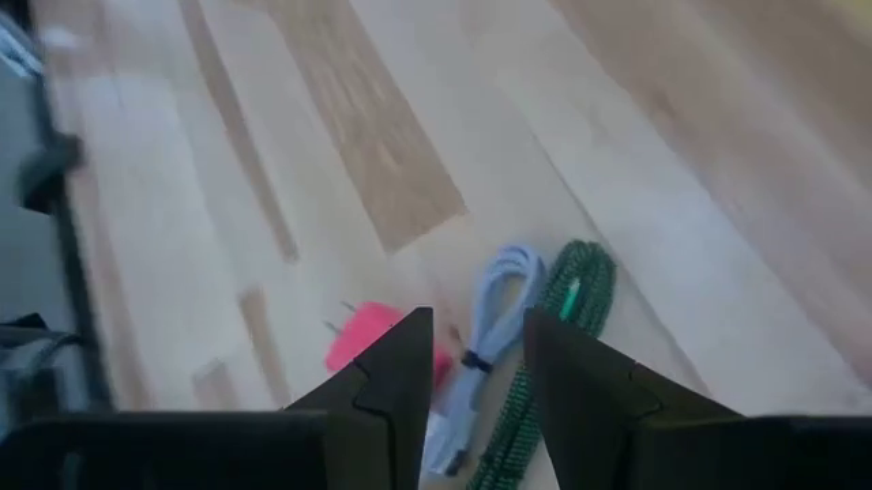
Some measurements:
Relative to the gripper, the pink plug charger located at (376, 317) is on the left.
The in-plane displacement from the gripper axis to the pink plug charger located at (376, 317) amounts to 3 cm left and 3 cm down.
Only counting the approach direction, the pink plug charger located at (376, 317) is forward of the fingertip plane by 6 cm.
